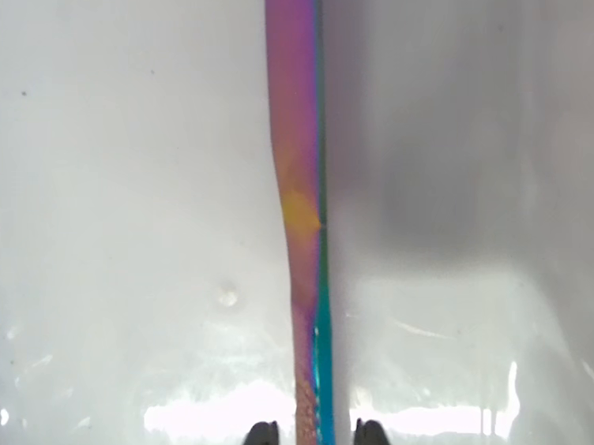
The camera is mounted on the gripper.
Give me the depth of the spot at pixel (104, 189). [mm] 124 mm
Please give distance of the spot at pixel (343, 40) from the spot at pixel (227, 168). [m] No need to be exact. 0.04 m
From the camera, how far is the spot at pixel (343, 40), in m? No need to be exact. 0.10 m
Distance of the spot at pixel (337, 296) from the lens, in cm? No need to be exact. 12 cm
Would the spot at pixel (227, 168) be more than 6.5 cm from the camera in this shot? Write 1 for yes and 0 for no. 1
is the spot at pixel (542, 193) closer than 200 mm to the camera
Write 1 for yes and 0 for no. 1
